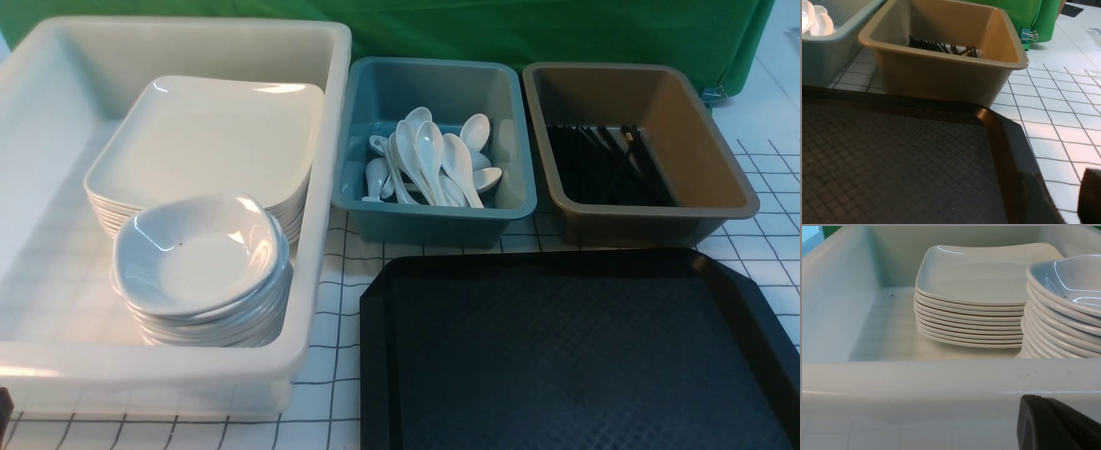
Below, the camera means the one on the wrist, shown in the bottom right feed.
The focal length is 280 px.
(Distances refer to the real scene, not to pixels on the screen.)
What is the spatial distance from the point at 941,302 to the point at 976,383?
0.230 metres

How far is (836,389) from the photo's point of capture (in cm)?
13.5

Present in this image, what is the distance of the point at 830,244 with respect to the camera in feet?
1.253

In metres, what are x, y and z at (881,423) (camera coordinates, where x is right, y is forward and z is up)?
(-0.037, 0.149, -0.046)

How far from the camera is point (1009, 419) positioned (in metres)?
0.142

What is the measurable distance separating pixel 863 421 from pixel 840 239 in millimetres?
344

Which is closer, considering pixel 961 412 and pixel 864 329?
pixel 961 412

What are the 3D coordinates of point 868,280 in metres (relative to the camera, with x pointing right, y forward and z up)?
(-0.156, 0.523, 0.108)

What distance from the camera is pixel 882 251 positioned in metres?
0.574

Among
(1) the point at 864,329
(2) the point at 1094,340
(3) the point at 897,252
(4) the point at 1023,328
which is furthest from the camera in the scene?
(3) the point at 897,252

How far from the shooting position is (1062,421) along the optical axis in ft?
0.307

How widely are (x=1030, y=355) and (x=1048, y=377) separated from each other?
0.352ft

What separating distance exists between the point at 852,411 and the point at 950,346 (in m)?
0.276

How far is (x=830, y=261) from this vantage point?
360mm

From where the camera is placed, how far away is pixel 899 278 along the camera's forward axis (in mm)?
601

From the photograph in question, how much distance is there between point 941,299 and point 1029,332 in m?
0.146

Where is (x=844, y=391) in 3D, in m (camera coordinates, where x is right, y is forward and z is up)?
(-0.052, 0.135, -0.026)

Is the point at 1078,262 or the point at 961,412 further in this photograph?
the point at 1078,262

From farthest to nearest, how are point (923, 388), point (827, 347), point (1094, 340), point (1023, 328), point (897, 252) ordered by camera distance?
1. point (897, 252)
2. point (827, 347)
3. point (1023, 328)
4. point (1094, 340)
5. point (923, 388)

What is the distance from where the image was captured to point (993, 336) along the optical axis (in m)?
0.371

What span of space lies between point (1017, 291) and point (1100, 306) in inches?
6.46

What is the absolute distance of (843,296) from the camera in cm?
39.4
